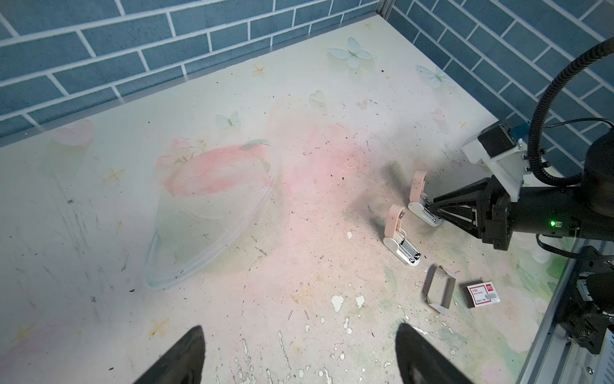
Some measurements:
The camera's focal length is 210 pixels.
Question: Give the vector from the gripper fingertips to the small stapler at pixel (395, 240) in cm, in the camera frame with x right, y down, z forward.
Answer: (15.3, -0.3, 24.6)

